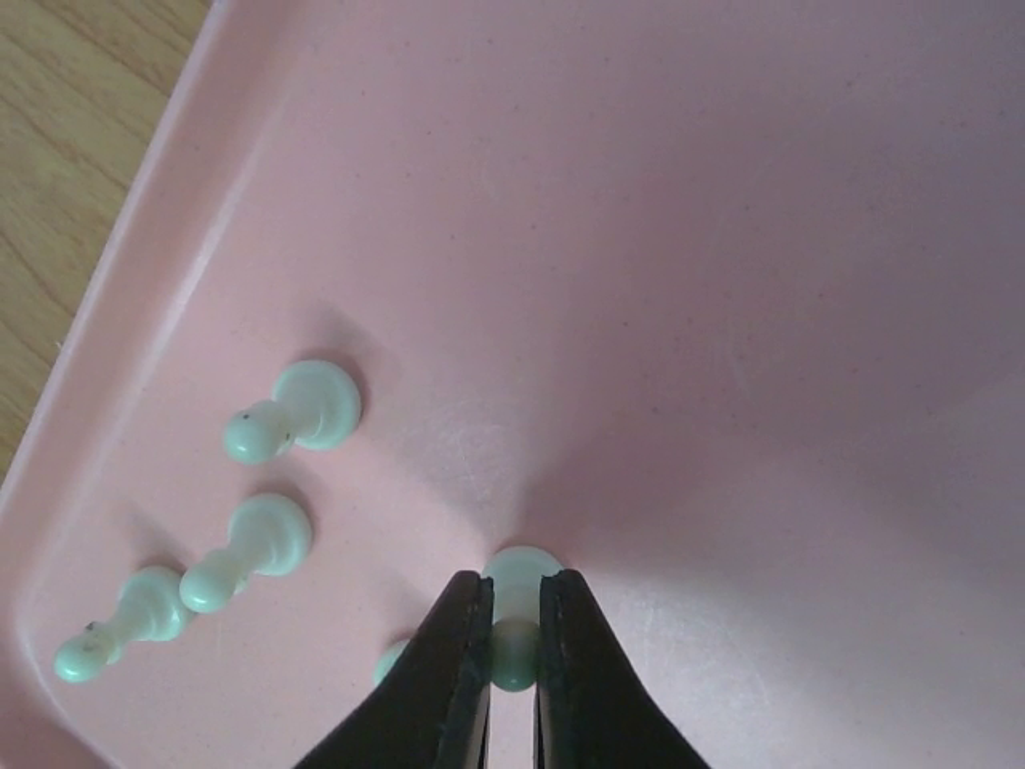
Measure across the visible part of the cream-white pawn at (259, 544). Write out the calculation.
Real size ≈ 2.4 cm
Opposite edges: (194, 610), (299, 505)
Size in pixels = √((299 − 194)² + (610 − 505)²) = 148 px
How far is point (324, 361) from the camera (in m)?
0.106
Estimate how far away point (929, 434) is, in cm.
8.6
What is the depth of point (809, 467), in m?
0.091
